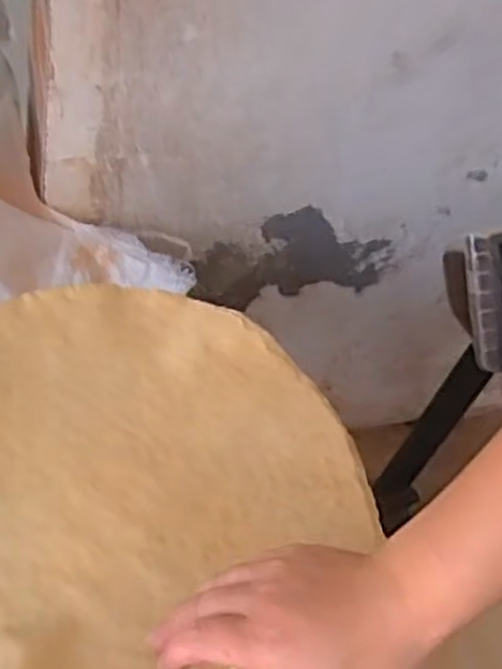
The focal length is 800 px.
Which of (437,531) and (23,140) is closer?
(437,531)

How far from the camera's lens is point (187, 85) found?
735 mm

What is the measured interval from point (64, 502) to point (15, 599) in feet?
0.226

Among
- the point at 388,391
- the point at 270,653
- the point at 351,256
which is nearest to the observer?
the point at 270,653

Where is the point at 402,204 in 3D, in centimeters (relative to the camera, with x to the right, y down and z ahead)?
(18.3, -16.5, 102.0)

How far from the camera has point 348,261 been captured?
3.515ft

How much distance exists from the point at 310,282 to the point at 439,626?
703 millimetres

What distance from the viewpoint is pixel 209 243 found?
3.190 ft

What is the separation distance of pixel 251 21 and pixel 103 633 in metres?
0.541

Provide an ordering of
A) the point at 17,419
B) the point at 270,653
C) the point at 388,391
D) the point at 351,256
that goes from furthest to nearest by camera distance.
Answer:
the point at 388,391, the point at 351,256, the point at 17,419, the point at 270,653

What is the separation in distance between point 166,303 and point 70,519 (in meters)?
0.198

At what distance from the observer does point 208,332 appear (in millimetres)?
637

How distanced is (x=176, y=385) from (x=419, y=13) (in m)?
0.441

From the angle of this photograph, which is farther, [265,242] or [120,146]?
[265,242]

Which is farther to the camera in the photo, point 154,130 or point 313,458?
point 154,130

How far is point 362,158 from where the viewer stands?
3.048ft

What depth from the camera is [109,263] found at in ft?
2.845

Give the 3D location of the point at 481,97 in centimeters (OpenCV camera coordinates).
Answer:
(24.8, -26.3, 90.3)

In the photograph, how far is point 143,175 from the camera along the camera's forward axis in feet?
2.788

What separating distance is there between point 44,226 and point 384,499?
707 mm

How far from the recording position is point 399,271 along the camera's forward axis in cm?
111.8

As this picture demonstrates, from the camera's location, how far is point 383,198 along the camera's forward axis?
39.51 inches

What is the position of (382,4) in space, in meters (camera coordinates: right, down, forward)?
(0.123, -0.315, 0.760)
